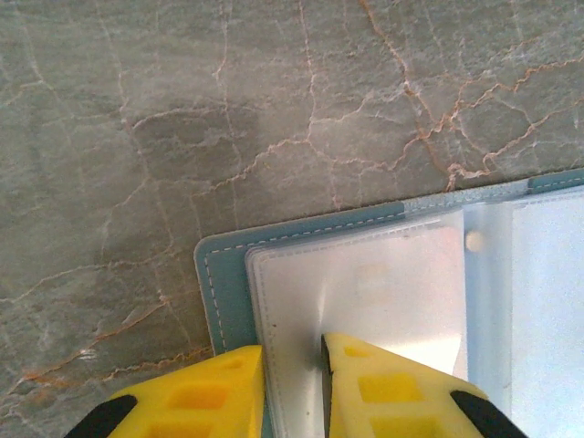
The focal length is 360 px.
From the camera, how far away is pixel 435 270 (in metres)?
0.108

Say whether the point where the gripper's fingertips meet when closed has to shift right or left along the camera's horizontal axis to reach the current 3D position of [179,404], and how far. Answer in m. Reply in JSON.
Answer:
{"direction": "left", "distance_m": 0.023}

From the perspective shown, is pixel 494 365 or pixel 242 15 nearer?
pixel 242 15

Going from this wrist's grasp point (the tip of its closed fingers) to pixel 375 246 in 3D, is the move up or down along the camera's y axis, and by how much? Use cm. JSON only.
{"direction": "up", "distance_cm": 2.7}

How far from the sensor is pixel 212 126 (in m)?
0.088

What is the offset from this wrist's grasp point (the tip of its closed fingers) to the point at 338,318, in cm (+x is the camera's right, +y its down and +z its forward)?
(1.3, -0.7, 0.8)

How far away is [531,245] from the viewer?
4.56 inches

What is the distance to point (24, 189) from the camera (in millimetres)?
81

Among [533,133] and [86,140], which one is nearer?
[86,140]

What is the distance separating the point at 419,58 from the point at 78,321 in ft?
0.368

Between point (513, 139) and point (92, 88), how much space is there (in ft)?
0.382

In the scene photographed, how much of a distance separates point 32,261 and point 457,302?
0.117 meters

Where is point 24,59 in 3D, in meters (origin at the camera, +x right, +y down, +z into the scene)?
(-0.056, -0.034, 0.076)

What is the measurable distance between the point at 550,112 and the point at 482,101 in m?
0.025

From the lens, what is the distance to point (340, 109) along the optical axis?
0.094 m

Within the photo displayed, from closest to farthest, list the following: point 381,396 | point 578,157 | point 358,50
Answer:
point 381,396, point 358,50, point 578,157

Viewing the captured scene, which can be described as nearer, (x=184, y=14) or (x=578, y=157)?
(x=184, y=14)

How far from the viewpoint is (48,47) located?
7.7cm

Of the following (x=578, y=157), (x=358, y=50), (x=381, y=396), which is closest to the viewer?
(x=381, y=396)

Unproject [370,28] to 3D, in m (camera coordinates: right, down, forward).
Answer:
(0.021, -0.049, 0.092)

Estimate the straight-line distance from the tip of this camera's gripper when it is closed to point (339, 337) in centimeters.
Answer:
1.4

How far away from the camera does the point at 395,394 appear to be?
7.1cm

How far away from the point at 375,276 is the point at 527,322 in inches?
2.36

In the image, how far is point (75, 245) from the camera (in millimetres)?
85

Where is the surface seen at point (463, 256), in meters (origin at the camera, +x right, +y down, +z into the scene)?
(0.054, 0.011, 0.110)

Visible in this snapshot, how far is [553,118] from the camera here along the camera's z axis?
11.1 centimetres

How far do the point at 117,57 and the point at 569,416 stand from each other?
18.2 cm
